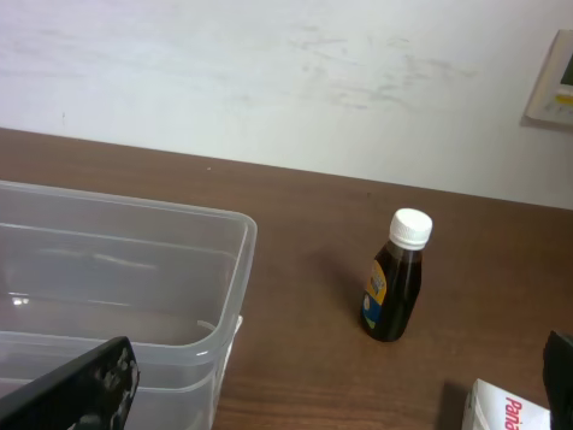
the container at (78, 269) distance along gripper axis (cm) = 17.9
remaining TCP advance to the white cap (cm) = 19.4
tool tip to the dark bottle along axis (cm) = 18.7
the container at (78, 269) lateral offset from the gripper axis (cm) = left 18.9
the white cap L/R of the fingertips = right
the dark bottle offset left or right of the fingertips (cm) = right 5.2
